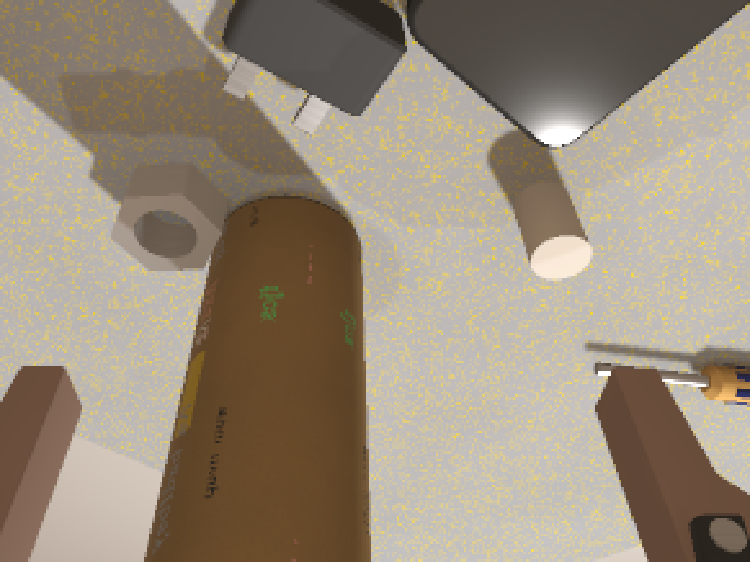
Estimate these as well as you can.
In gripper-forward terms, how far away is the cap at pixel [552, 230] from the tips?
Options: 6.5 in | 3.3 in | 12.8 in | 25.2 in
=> 3.3 in
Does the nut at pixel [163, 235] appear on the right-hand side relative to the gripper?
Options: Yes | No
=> No
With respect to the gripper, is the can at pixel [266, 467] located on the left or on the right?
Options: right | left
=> left
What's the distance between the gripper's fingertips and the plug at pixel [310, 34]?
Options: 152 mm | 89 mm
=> 89 mm
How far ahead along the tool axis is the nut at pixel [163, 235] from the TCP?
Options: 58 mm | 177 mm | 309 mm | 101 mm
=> 101 mm
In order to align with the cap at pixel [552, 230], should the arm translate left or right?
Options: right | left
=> right
